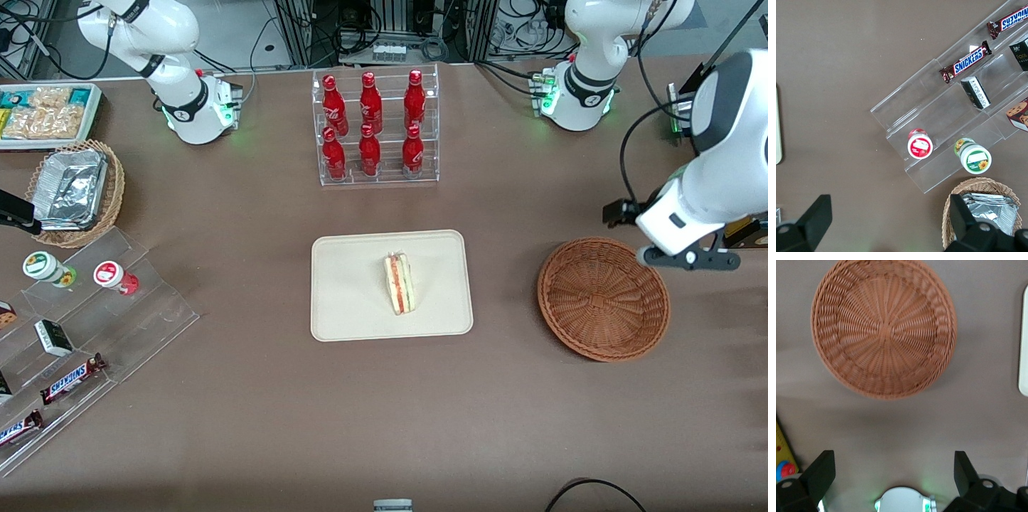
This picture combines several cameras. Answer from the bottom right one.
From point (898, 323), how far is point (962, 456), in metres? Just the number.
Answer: 0.359
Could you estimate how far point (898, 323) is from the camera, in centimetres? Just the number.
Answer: 43.8
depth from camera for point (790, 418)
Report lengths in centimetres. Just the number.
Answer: 57.7
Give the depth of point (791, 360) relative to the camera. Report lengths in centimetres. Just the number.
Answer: 50.6
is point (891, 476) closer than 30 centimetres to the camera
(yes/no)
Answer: no
